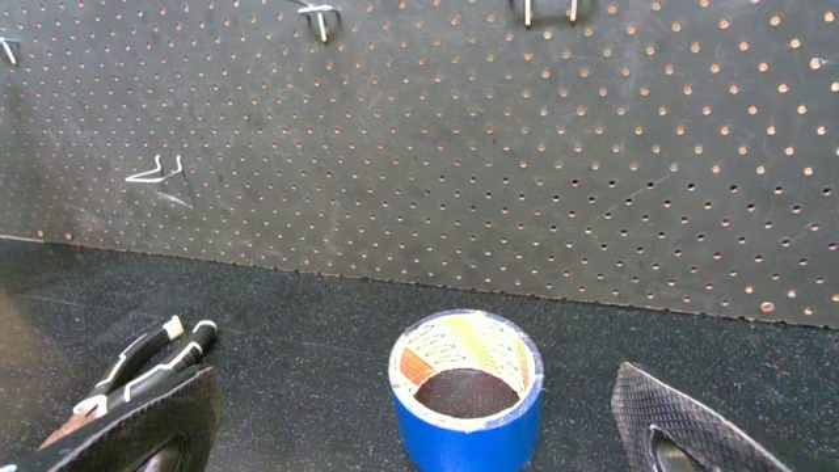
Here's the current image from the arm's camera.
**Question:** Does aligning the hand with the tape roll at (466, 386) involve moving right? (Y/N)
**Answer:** Y

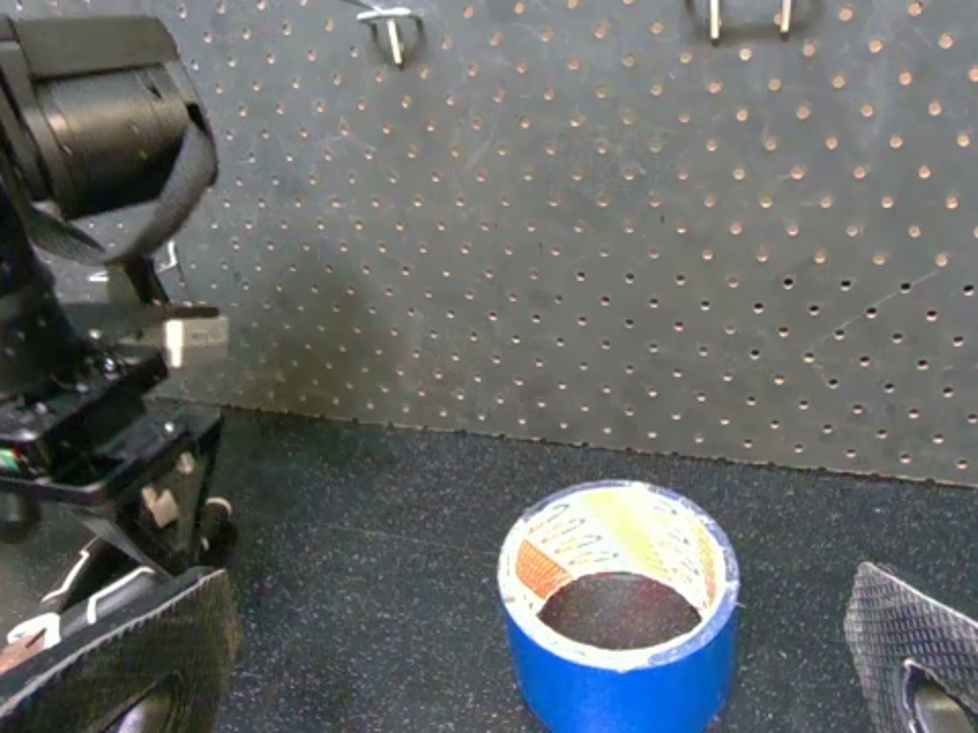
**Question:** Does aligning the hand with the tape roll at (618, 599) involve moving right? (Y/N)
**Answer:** Y

